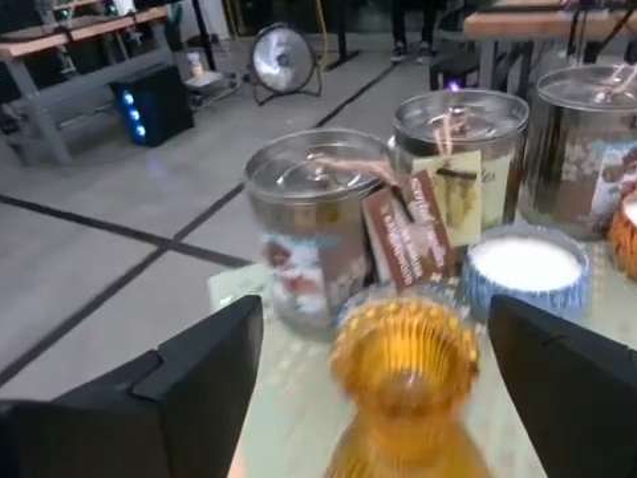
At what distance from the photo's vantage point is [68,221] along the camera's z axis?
2.574 m

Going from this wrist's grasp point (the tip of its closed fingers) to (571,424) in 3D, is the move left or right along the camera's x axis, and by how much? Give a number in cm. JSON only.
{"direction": "right", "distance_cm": 2.9}

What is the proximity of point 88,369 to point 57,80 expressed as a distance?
2.294 meters

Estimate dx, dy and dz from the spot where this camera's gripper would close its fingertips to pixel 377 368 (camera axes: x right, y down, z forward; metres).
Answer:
(0.001, 0.016, 0.011)

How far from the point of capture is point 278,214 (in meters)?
0.202

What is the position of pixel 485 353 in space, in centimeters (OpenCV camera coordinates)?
(9.0, 6.2, 22.6)

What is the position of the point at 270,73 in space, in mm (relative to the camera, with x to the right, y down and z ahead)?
(-367, -1266, 3324)

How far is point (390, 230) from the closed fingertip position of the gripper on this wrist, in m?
0.092

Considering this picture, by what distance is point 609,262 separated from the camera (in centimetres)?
26.0

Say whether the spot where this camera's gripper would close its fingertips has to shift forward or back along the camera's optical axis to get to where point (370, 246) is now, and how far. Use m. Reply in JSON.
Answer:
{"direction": "forward", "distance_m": 0.098}

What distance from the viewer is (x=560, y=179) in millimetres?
266

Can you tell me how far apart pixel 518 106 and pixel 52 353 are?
6.250 ft

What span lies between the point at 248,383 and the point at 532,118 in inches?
9.83

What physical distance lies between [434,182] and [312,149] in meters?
0.067

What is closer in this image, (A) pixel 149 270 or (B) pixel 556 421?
(B) pixel 556 421

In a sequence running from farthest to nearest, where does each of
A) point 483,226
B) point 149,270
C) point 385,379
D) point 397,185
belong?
point 149,270 → point 483,226 → point 397,185 → point 385,379

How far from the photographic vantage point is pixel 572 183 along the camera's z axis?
264 mm

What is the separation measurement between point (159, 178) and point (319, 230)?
9.534ft

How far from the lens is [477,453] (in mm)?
153

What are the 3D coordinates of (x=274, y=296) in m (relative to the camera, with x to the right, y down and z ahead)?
(-0.025, 0.033, 0.245)

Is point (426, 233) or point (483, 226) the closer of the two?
point (426, 233)

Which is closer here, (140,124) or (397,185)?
(397,185)

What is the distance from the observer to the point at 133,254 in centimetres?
219.9

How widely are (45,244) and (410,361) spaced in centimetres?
271.7

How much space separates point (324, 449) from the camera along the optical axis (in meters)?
0.192

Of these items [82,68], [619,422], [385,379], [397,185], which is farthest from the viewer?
[82,68]

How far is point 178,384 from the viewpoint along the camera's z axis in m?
0.065
